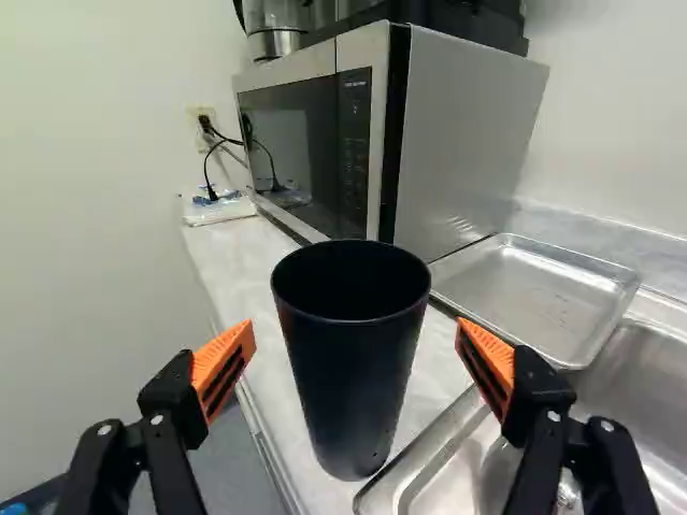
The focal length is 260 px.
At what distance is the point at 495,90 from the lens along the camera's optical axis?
0.350 meters

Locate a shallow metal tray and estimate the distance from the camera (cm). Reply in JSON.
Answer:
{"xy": [527, 297], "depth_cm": 38.5}

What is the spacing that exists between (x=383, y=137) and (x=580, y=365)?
0.306 metres

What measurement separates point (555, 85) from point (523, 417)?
61.5 centimetres

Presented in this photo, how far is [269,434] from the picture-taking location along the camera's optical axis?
0.237 meters

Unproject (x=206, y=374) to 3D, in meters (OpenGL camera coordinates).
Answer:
(-0.067, -0.058, -0.125)

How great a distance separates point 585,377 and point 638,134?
0.402 metres

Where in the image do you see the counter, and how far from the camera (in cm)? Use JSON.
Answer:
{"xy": [241, 258], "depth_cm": 52.1}

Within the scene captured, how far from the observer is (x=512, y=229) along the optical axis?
562 millimetres

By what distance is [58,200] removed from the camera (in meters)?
0.607

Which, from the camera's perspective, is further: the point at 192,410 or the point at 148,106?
the point at 148,106

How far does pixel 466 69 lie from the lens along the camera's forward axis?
302 mm

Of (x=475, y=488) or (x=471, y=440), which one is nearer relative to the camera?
(x=475, y=488)

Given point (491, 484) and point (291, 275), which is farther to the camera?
point (491, 484)

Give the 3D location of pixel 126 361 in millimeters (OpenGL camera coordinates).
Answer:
(-708, -342, -837)

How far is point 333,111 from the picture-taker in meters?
0.332

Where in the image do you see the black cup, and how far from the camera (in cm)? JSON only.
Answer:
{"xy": [355, 377], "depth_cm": 12.3}

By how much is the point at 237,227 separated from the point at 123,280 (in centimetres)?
39.3

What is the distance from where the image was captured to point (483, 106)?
0.345 metres

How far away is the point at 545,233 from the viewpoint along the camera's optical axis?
0.514 metres
